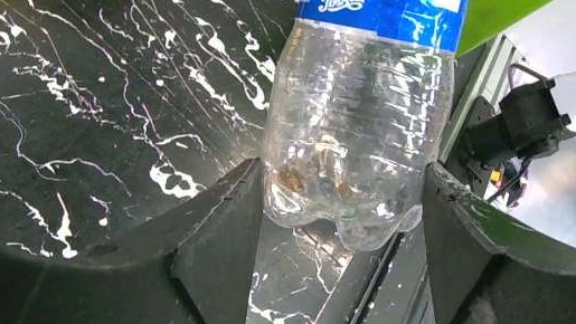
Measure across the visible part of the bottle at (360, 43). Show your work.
Physical span ~ 4.8 cm
Opposite edges: (294, 27), (454, 66)
Span in the image = sqrt((454 - 294)**2 + (66 - 27)**2) = 165 px
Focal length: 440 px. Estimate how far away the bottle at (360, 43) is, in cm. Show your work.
Depth = focal length * physical span / span in the image = 440 * 4.8 / 165 = 12.8 cm
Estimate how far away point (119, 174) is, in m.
0.356
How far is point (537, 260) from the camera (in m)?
0.069
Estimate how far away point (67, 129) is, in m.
0.349
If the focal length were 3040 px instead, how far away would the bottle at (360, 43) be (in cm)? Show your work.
Depth = focal length * physical span / span in the image = 3040 * 4.8 / 165 = 88.4 cm
